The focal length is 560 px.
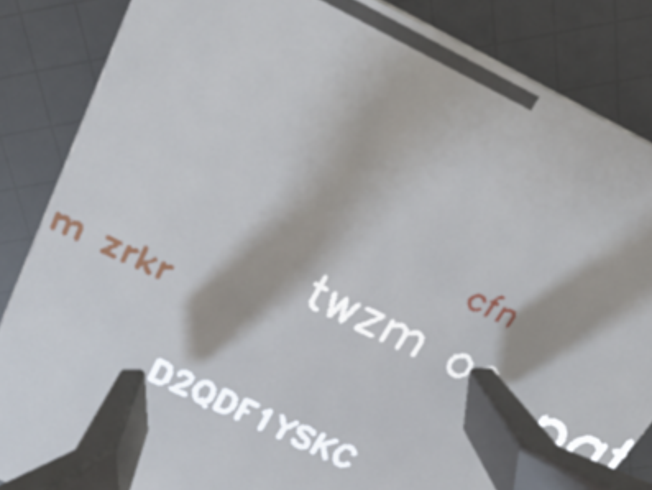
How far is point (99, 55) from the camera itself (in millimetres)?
136

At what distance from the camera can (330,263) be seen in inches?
4.93

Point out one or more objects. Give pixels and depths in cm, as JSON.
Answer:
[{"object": "box", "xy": [345, 255], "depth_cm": 12.5}]

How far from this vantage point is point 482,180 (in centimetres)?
12.1

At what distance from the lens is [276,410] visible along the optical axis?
13.7 cm

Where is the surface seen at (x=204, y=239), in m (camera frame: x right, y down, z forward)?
(-0.027, -0.001, 0.122)

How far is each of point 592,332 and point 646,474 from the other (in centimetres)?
8.2

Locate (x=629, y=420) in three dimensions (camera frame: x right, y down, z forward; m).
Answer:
(0.070, 0.040, 0.143)

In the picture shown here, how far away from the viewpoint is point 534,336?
0.134m

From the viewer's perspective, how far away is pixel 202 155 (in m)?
0.115

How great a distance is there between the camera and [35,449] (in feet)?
0.449

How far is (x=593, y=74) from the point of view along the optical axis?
0.481 feet

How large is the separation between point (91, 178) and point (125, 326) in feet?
0.116
